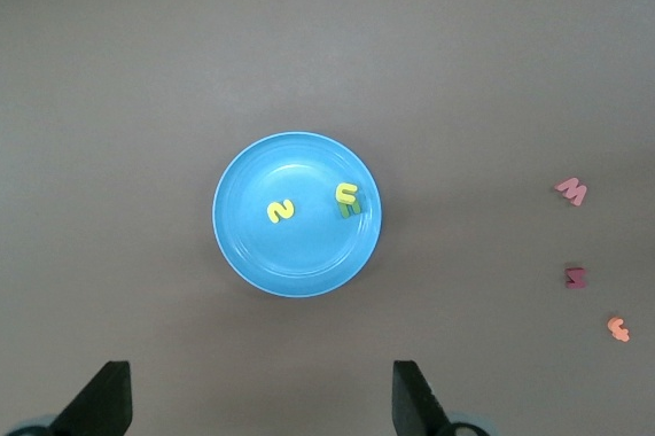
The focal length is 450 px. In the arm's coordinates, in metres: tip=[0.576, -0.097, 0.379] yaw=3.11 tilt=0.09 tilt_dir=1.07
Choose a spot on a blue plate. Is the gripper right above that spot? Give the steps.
Blue plate: pixel (266, 255)
Spot straight below the gripper: (295, 201)
Offset right in the image ≈ -0.036 m
Offset up in the image ≈ -0.065 m
Image right, in the arm's axes = (cos(yaw), sin(yaw)) = (cos(3.11), sin(3.11)) = (-1.000, 0.032)
Image up, in the arm's axes = (-sin(yaw), cos(yaw)) = (-0.032, -1.000)
Move = offset right * image right + offset up * image up = -0.036 * (-1.000, 0.032) + (-0.065) * (-0.032, -1.000) = (0.038, 0.064) m
Target = tip + move = (0.576, -0.097) + (0.038, 0.064) = (0.614, -0.033) m
Distance to move = sqrt(0.038^2 + 0.064^2) = 0.074 m
Lined up (within 0.02 m)? 0.074 >= 0.02, so no
